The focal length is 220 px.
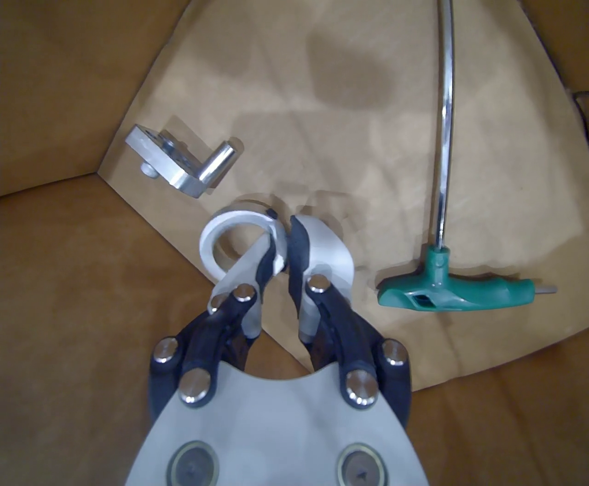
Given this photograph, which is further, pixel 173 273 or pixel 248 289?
pixel 173 273

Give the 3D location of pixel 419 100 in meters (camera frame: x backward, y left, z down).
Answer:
(-0.091, -0.058, -0.058)

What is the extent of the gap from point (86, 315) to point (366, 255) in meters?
0.147

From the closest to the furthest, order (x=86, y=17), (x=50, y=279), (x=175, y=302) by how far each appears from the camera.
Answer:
(x=86, y=17) < (x=50, y=279) < (x=175, y=302)

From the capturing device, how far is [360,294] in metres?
0.141

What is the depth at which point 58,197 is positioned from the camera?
117 mm

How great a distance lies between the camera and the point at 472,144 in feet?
0.308

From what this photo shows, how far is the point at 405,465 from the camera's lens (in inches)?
1.81

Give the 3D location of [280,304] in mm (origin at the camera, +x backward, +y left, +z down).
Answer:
(-160, 5, 51)

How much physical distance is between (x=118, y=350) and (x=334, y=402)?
0.342 ft

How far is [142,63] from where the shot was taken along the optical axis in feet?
0.335

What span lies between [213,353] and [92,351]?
0.072m

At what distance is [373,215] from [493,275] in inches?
3.13

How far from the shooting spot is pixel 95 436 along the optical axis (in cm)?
7.7

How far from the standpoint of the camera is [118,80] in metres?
0.100

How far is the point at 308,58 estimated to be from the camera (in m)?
0.093

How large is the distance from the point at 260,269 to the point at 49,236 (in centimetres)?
10.9

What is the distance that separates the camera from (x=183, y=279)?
0.149 m

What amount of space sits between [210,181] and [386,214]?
0.095 m

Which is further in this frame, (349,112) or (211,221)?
(211,221)

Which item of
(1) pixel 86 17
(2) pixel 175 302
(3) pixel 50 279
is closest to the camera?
(1) pixel 86 17

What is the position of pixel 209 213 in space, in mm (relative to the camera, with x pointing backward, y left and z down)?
(-139, 49, -13)

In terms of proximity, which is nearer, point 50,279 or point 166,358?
point 166,358
